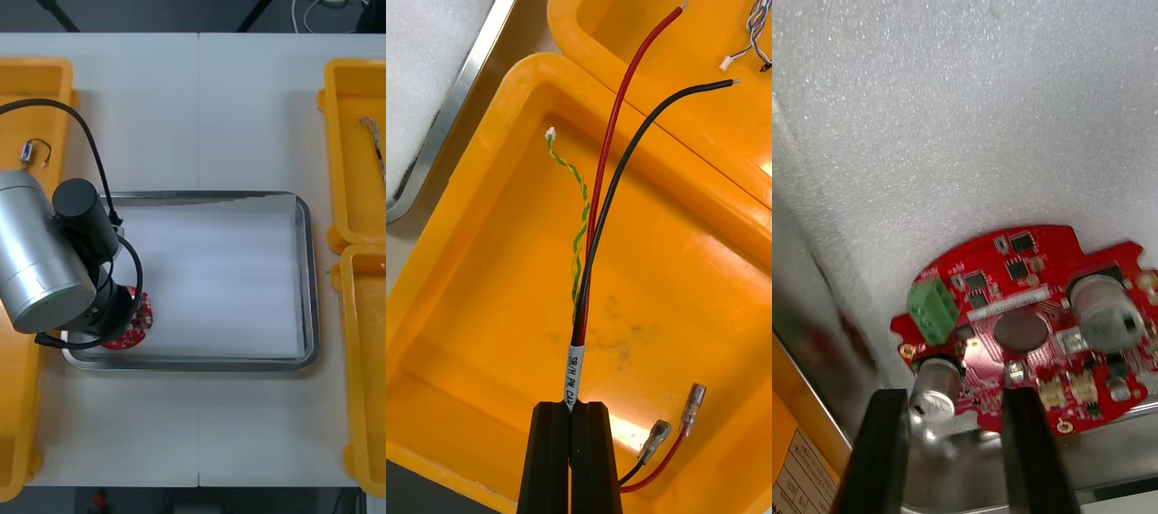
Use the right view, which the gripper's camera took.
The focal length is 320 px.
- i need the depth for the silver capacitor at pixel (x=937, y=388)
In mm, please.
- Around 102 millimeters
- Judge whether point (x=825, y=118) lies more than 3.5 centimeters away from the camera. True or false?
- True
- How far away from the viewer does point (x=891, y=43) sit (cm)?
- Around 7.9 centimeters
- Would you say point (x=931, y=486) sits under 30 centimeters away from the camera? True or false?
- True
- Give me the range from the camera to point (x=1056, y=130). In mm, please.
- Around 90 millimeters
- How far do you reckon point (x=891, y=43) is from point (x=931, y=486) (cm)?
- Around 16.1 centimeters
